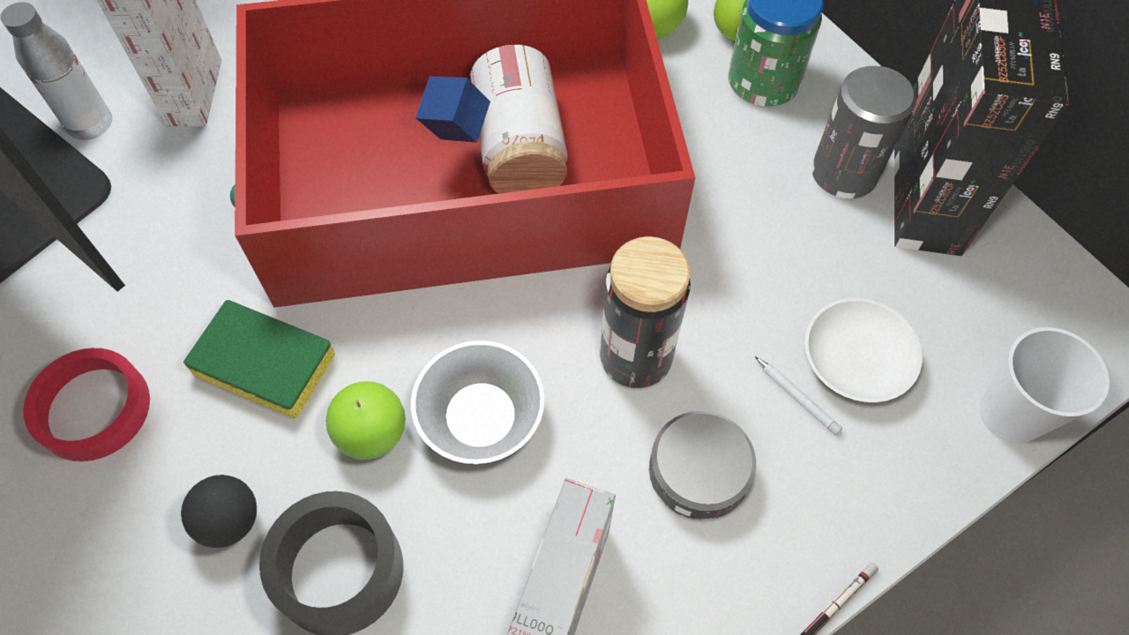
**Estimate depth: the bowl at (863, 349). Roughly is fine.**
33 inches

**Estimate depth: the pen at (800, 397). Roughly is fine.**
32 inches

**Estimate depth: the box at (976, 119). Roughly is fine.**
29 inches

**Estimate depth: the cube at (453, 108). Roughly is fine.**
33 inches

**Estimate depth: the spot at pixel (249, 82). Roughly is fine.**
34 inches

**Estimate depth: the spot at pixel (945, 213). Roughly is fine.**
33 inches

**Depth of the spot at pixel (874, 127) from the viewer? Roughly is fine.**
33 inches

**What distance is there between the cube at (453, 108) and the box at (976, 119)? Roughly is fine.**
17 inches

